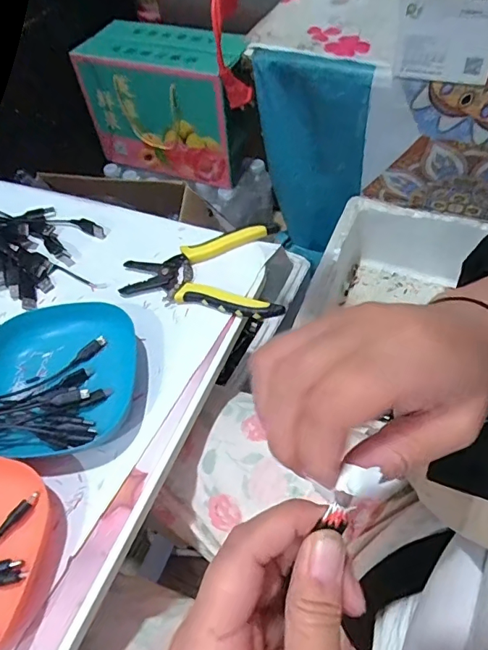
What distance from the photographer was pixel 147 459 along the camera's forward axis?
0.368m

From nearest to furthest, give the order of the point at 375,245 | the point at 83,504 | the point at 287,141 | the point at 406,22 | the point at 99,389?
1. the point at 83,504
2. the point at 99,389
3. the point at 406,22
4. the point at 287,141
5. the point at 375,245

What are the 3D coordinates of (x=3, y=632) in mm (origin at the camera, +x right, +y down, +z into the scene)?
(-152, 194, 299)

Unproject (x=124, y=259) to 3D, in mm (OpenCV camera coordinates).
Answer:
(-125, -69, 496)

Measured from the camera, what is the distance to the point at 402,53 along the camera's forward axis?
0.606m

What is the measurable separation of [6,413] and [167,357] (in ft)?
0.446

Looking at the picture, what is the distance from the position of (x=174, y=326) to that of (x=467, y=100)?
0.504m

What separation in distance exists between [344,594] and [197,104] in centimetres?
86.0

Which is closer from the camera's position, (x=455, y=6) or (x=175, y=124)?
(x=455, y=6)

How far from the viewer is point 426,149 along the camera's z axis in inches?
27.81

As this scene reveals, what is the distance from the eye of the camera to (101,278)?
1.580 feet

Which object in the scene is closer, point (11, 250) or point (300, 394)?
point (300, 394)

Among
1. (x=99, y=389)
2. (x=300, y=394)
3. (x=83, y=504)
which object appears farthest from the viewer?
(x=99, y=389)

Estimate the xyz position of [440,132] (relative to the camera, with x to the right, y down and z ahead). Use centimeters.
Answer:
(28.0, -27.5, 67.6)

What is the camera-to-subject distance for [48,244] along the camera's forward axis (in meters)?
0.513

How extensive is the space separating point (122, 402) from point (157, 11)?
961 millimetres

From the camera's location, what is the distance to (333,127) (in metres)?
0.741

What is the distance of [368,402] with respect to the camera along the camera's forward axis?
172 millimetres

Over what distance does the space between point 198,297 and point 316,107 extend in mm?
436

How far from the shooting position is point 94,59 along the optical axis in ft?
2.900

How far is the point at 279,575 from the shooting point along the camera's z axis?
0.195 metres

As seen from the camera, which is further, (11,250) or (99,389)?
(11,250)

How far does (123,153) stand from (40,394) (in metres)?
0.794
